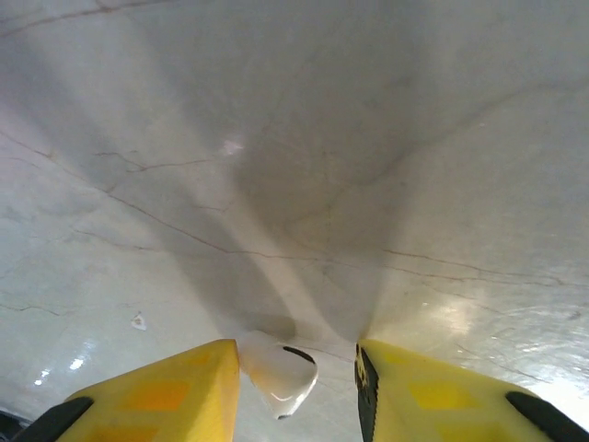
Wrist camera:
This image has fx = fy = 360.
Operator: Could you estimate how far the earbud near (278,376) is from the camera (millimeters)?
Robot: 90
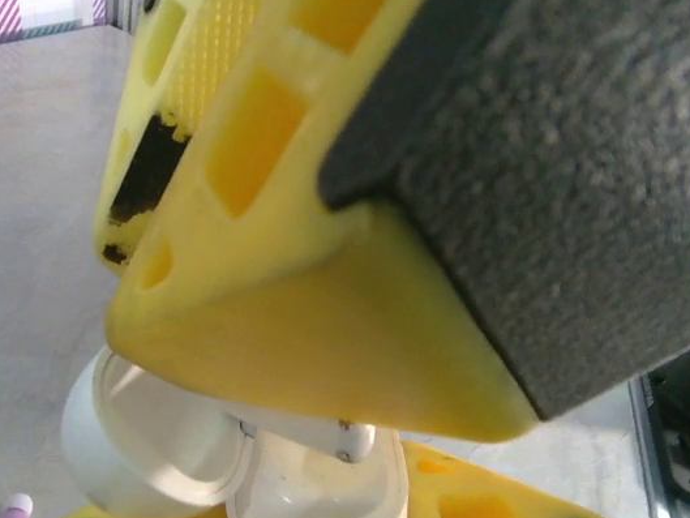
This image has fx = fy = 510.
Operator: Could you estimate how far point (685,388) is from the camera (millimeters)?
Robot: 401
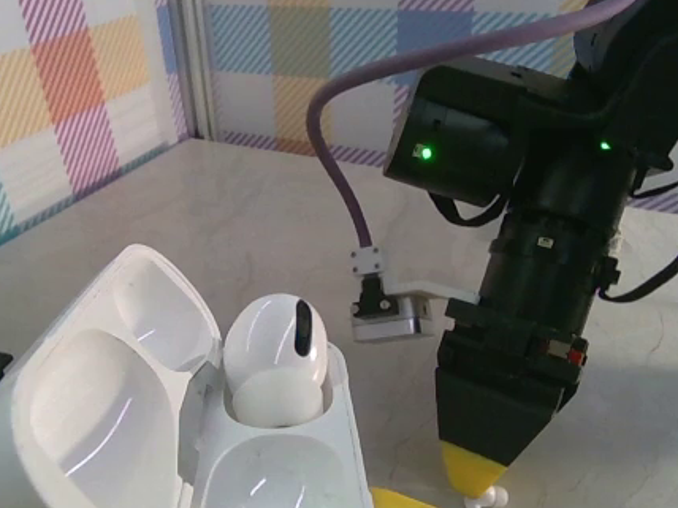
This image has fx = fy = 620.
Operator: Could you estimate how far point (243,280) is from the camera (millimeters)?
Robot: 544
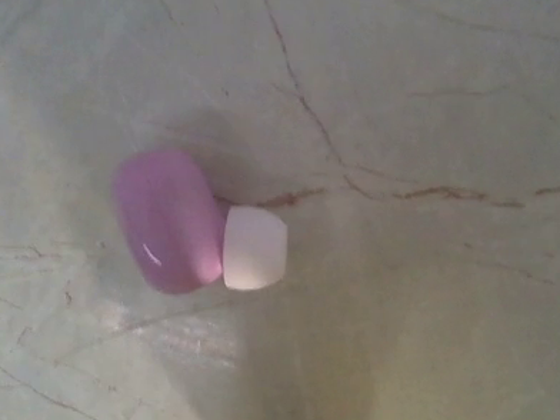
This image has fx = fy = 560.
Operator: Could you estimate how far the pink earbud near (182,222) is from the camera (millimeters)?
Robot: 78
